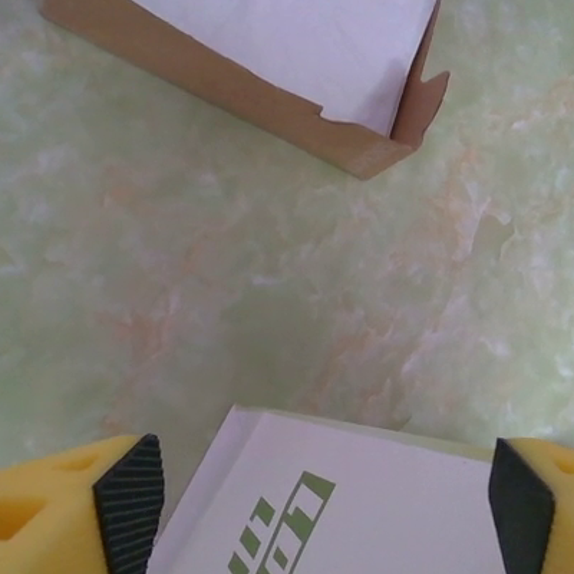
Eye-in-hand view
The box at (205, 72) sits 23.6 centimetres from the gripper's fingertips.
